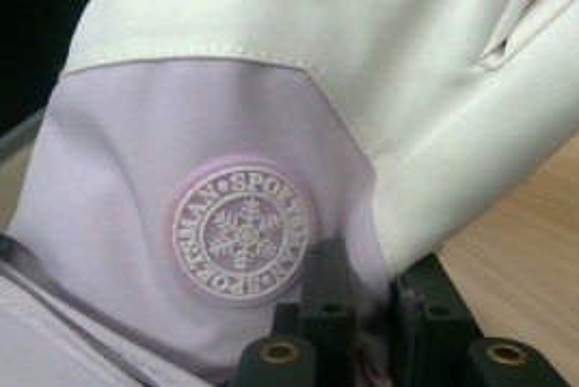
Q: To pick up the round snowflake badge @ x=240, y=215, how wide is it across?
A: about 2.5 centimeters
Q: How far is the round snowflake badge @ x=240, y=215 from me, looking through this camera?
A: about 8.7 centimeters
